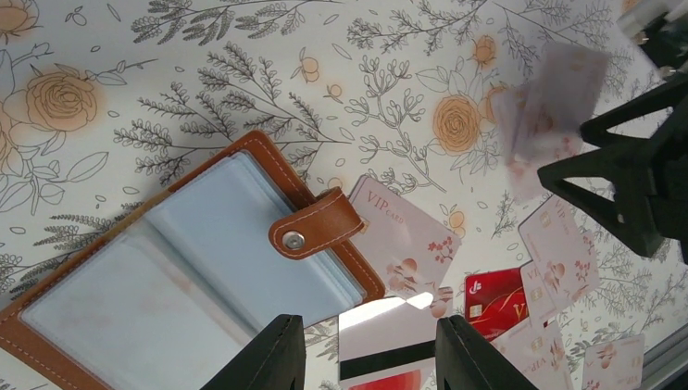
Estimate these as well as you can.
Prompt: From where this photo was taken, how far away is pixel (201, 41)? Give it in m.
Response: 0.206

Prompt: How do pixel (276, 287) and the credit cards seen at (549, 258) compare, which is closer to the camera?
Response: pixel (276, 287)

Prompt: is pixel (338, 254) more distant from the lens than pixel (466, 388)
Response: yep

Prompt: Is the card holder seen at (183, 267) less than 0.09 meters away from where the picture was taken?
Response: nope

